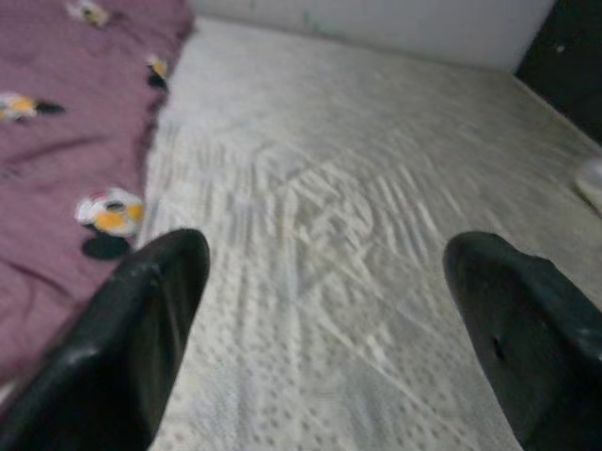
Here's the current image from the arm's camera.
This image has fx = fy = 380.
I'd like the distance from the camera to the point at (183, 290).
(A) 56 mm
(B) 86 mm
(B)
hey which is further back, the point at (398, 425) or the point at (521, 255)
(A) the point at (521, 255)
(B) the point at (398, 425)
(B)
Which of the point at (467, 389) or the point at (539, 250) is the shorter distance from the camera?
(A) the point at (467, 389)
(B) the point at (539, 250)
(A)
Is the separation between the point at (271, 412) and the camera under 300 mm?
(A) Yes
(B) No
(B)
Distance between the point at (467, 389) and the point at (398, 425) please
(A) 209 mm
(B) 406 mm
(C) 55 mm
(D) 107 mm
(D)
